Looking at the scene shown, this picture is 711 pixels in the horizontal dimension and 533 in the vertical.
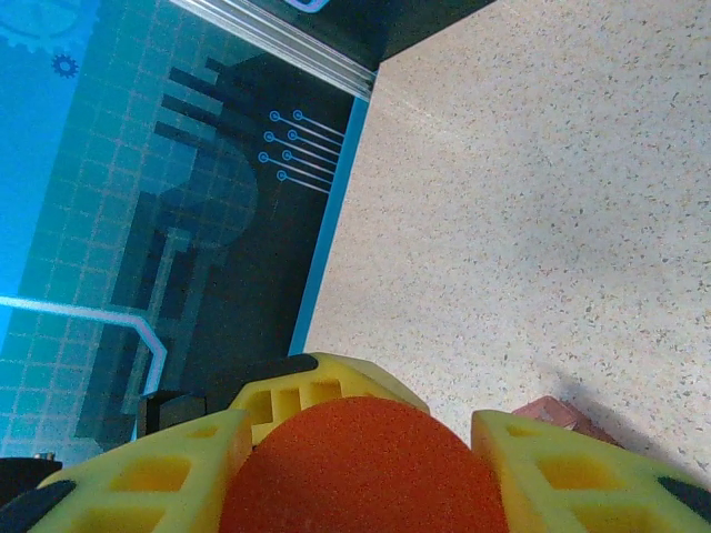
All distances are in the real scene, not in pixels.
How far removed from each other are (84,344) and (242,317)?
23.5cm

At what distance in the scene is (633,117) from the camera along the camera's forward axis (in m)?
0.344

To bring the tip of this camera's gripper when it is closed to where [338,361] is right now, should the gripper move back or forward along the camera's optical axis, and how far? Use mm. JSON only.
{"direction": "forward", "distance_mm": 48}

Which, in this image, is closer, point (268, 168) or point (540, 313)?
point (540, 313)

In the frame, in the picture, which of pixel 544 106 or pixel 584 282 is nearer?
pixel 584 282

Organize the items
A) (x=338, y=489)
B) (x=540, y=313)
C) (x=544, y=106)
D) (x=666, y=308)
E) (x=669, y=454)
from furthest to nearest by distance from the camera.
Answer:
(x=544, y=106), (x=540, y=313), (x=666, y=308), (x=669, y=454), (x=338, y=489)

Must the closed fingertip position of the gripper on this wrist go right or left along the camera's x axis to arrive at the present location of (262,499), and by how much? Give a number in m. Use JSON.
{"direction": "left", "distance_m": 0.018}

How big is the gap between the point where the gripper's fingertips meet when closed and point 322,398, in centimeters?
4.9

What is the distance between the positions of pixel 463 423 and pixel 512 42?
1.354ft

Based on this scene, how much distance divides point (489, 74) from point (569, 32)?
0.098 metres

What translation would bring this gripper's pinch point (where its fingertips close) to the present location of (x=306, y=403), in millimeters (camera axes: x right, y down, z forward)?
(-18, 8, 45)

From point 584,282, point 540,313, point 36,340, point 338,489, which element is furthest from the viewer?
point 36,340

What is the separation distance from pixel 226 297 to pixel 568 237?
54.3 cm

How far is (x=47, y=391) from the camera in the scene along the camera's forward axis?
61.0 cm

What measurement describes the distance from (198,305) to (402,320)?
36.1 cm

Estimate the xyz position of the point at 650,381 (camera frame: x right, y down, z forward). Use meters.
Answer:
(0.198, 0.075, 0.291)

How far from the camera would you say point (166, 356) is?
2.259ft

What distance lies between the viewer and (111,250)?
0.636 meters

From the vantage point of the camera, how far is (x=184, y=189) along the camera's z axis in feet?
2.227

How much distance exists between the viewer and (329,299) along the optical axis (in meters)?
0.694

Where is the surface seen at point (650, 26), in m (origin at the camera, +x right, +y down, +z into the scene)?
(0.239, -0.199, 0.351)

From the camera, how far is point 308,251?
798 mm

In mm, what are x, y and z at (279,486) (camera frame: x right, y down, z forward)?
(-14, 38, 75)

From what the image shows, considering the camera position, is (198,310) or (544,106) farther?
(198,310)

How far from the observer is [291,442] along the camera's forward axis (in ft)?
0.264

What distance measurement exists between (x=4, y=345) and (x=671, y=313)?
2.463 feet

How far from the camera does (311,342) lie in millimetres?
709
